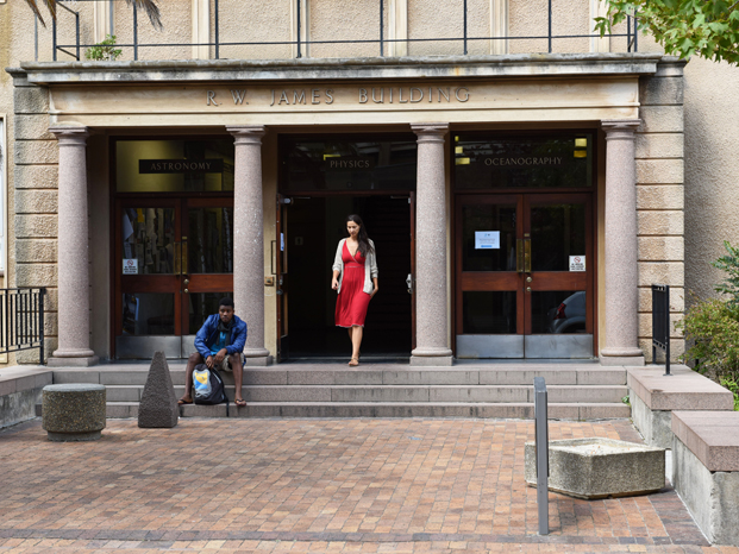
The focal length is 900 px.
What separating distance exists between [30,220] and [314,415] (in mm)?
5151

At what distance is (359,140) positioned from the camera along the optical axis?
44.2ft

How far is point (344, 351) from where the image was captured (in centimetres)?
1437

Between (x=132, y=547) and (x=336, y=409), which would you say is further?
(x=336, y=409)

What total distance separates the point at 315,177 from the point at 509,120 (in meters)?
3.12

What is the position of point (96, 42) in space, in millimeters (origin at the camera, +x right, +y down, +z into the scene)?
(-4094, -3531, 13509)

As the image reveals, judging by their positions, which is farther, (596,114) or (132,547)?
(596,114)

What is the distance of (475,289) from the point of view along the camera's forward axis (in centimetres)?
1337

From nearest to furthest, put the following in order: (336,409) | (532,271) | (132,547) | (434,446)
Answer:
1. (132,547)
2. (434,446)
3. (336,409)
4. (532,271)

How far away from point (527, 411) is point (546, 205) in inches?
138

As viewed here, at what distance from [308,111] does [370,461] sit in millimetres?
5458

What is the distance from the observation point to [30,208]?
12.9 m

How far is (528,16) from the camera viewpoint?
1306 centimetres

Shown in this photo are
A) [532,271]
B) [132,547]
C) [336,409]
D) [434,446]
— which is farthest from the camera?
[532,271]

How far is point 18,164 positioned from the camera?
1293cm

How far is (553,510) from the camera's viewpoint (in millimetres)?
6769

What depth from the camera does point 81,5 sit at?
13.6 metres

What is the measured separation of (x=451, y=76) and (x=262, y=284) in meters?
3.80

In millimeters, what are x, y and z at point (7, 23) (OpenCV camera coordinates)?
(-5555, -3901, 13815)

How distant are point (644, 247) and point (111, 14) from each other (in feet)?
28.0

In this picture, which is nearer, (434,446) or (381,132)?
(434,446)

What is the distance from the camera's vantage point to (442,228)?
39.7ft

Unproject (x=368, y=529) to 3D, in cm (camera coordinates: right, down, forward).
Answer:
(-1, 180, 639)
